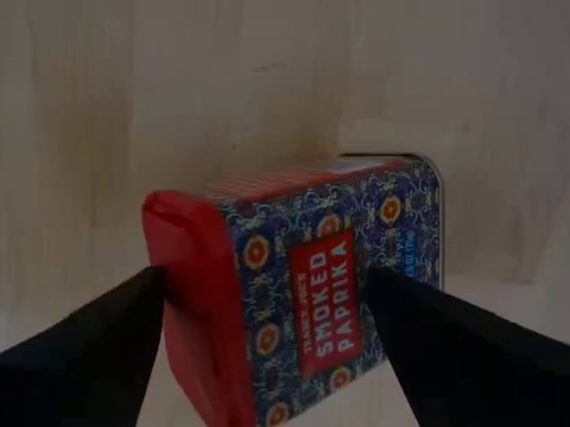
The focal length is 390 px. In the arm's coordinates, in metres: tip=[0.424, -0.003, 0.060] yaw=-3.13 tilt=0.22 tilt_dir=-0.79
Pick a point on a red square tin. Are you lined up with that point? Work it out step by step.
Red square tin: at (315, 298)
Going straight down, the gripper lands at: (269, 283)
Offset right in the image ~ 0.012 m
Offset up in the image ~ 0.000 m
Image right, in the arm's axes = (cos(yaw), sin(yaw)) = (cos(-3.13), sin(-3.13)) = (-1.000, -0.012)
Image up, in the arm's axes = (-sin(yaw), cos(yaw)) = (0.012, -1.000)
Move = offset right * image right + offset up * image up = 0.012 * (-1.000, -0.012) + 0.000 * (0.012, -1.000) = (-0.012, 0.000) m
Target = tip + move = (0.424, -0.003) + (-0.012, 0.000) = (0.412, -0.003) m
Distance to move = sqrt((-0.012)**2 + 0.000**2) = 0.012 m
Lined up (within 0.02 m)? 0.012 < 0.02, so yes
